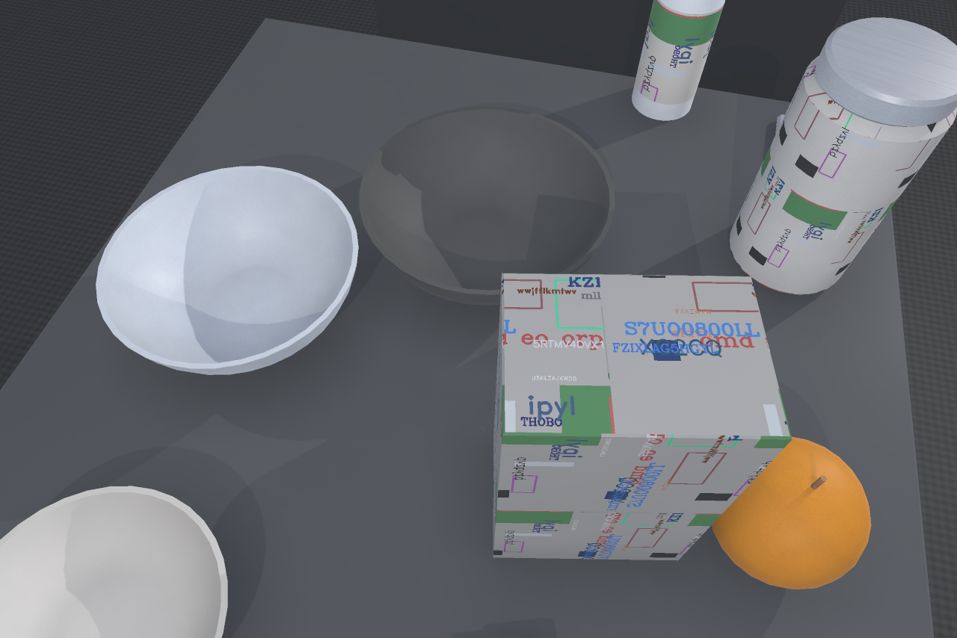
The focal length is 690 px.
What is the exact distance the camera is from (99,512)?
335 mm

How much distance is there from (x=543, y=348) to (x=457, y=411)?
0.161 meters

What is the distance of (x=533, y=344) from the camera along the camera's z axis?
0.775ft

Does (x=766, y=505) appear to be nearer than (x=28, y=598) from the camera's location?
Yes

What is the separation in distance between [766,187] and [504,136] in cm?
16.8

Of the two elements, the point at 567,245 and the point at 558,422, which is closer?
the point at 558,422

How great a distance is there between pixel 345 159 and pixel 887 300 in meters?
0.371

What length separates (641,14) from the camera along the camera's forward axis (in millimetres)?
782

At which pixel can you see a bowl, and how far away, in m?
(228, 270), 0.435 m

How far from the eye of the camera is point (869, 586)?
1.102 feet

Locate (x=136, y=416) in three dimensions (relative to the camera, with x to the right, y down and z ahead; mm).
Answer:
(-190, 54, 385)

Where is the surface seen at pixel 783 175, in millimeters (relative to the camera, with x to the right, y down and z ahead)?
(164, -77, 372)

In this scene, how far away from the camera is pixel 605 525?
29.6 centimetres

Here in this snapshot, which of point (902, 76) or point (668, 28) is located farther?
point (668, 28)

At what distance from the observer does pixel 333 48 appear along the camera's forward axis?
0.567m

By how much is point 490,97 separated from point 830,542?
1.263 feet

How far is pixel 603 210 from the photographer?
41.2 centimetres

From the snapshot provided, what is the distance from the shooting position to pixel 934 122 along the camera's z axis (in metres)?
0.323
